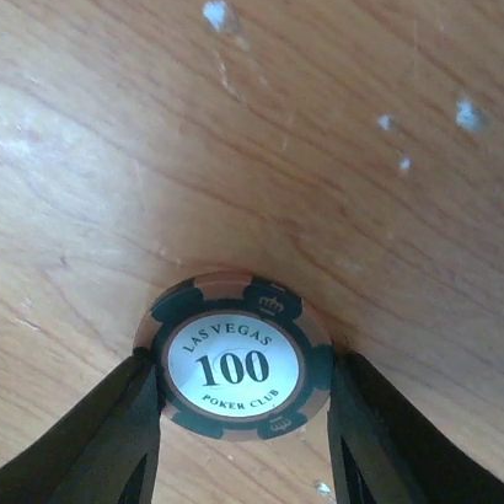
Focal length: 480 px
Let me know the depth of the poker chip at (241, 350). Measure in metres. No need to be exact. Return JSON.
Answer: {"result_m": 0.09}
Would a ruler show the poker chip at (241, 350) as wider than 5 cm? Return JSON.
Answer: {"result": false}
